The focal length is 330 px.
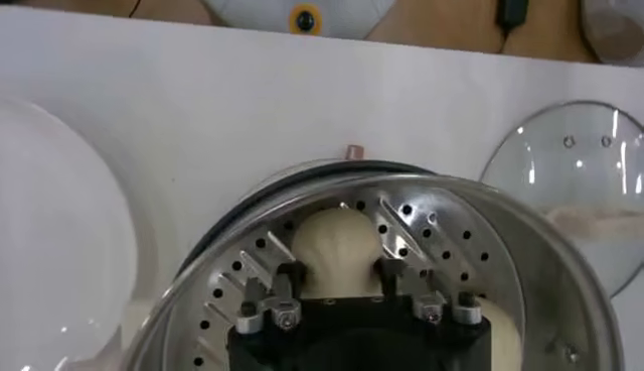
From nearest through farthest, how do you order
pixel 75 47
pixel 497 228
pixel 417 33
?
pixel 497 228 → pixel 75 47 → pixel 417 33

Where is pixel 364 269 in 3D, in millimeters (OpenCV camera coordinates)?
(28, 53, 229)

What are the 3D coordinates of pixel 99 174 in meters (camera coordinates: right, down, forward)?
(-0.216, -0.016, 0.315)

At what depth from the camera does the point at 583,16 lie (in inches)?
45.73

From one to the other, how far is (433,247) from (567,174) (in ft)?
1.02

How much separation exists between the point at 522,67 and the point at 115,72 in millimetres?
469

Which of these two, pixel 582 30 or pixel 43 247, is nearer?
pixel 43 247

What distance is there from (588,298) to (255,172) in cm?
30.7

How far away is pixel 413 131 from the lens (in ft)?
1.31

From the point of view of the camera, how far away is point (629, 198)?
47.1 cm

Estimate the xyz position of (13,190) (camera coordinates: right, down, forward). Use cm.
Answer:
(-30.3, -0.2, 31.9)

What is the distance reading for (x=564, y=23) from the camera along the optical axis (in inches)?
46.15

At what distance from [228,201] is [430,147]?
0.810 ft

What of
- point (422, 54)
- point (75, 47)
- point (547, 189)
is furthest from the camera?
point (547, 189)

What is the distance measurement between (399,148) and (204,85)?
23.0 cm

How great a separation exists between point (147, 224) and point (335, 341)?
0.30m

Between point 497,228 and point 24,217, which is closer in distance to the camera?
point 497,228

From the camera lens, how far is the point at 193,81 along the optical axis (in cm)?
34.2

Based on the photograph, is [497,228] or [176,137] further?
[176,137]

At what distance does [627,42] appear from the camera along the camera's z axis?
1.08 m

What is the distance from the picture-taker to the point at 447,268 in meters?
0.26

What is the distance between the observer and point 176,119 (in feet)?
1.13

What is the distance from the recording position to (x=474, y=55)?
0.40 metres
